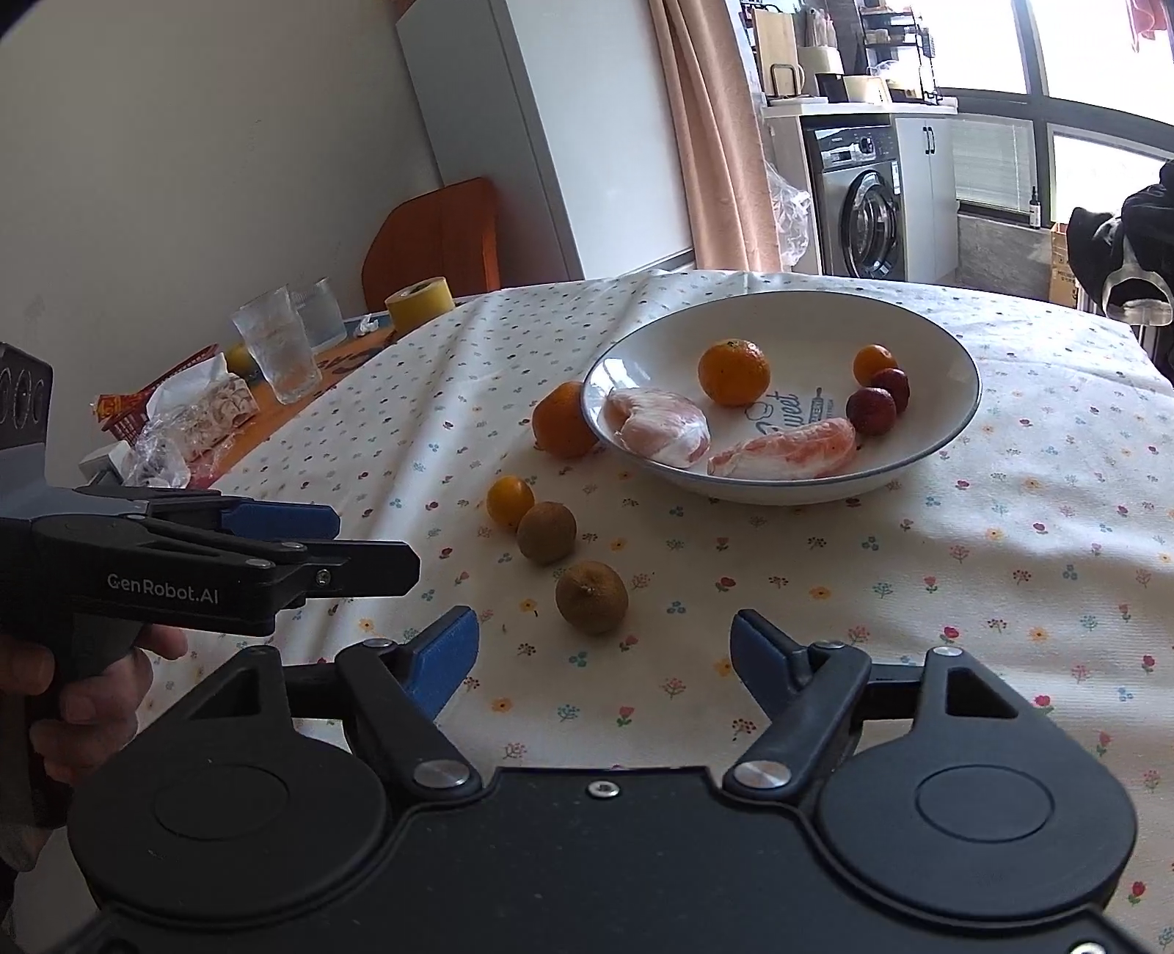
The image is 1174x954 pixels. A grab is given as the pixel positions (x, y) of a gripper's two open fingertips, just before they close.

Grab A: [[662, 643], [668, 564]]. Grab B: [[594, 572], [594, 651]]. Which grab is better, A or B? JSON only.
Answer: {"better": "B", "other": "misses"}

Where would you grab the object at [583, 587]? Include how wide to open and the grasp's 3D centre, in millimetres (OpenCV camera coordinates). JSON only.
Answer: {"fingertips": [[586, 553], [609, 676]], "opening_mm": 65, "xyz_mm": [-3, 47, 206]}

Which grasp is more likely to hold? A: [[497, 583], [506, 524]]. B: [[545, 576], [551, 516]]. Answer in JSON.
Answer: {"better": "B", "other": "misses"}

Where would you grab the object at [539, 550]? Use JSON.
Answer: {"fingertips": [[508, 544], [591, 544]]}

